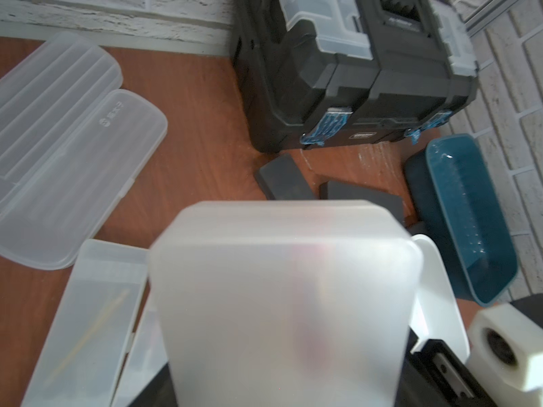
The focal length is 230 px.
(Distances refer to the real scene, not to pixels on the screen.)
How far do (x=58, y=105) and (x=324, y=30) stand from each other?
0.322m

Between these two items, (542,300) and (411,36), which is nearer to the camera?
(542,300)

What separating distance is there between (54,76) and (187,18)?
18.8cm

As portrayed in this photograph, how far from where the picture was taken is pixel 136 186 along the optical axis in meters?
0.312

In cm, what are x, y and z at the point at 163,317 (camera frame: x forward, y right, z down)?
(5.8, -2.7, 2.7)

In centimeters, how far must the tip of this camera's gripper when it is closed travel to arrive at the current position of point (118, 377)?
25.7

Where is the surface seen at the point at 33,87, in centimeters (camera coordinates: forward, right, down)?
(29.2, -27.7, -12.7)

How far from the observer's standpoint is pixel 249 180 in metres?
0.376

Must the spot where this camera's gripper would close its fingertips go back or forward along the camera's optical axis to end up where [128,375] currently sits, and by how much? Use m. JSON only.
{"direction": "forward", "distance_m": 0.158}

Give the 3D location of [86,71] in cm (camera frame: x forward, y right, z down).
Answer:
(31.7, -23.7, -15.9)

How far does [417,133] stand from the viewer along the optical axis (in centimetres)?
42.9

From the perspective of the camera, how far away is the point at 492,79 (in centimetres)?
55.6

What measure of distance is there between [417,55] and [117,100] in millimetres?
418

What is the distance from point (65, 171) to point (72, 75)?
0.394ft

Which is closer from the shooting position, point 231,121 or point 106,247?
point 106,247

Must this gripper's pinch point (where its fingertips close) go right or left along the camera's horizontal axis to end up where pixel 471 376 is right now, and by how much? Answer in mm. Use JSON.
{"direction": "right", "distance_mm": 135}

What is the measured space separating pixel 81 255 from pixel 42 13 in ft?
0.937

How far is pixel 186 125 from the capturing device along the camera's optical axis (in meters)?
0.358

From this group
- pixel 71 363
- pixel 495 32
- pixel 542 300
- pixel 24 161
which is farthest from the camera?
pixel 495 32

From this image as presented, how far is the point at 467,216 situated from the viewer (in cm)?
58.2

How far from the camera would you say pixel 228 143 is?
1.238ft

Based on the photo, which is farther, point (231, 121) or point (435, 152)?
point (435, 152)

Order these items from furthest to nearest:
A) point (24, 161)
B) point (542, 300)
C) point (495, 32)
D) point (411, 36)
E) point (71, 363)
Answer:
point (495, 32) → point (411, 36) → point (24, 161) → point (71, 363) → point (542, 300)

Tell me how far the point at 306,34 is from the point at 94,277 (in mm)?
330

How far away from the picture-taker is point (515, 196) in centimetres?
54.4

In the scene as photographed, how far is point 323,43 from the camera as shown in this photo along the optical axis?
244mm

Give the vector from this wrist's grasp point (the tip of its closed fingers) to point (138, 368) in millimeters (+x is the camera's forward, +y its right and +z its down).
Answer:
(164, -152, 117)
